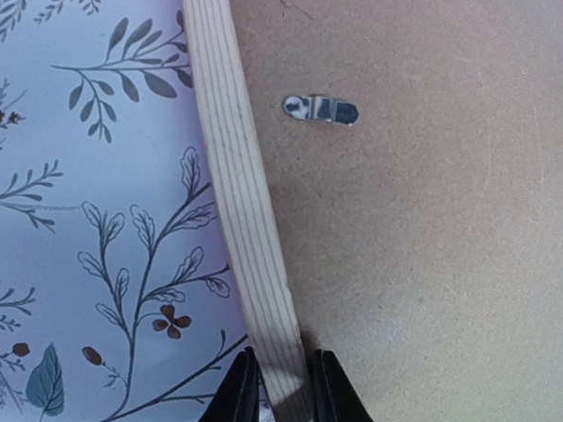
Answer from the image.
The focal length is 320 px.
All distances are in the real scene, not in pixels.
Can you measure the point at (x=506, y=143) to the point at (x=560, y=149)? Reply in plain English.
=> Just about 0.060 meters.
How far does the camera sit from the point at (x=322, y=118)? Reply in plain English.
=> The camera is 0.099 meters from the point at (x=322, y=118).
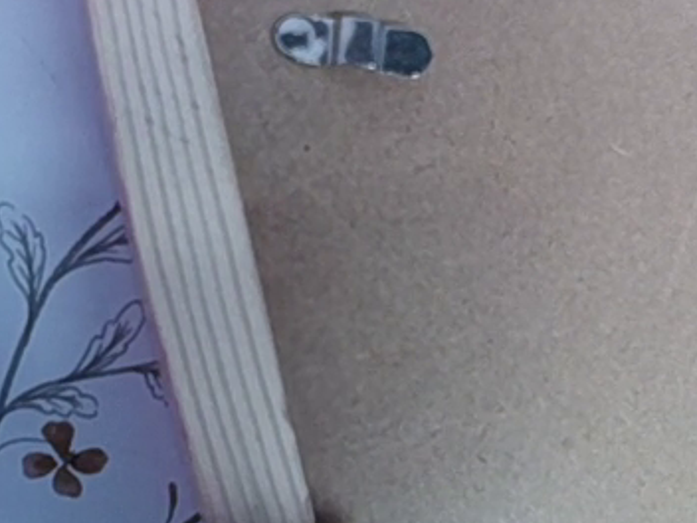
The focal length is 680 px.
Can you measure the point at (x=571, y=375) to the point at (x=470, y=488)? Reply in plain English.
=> Just about 0.027 meters.
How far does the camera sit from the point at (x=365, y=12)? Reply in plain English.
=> The camera is 0.104 meters from the point at (x=365, y=12).
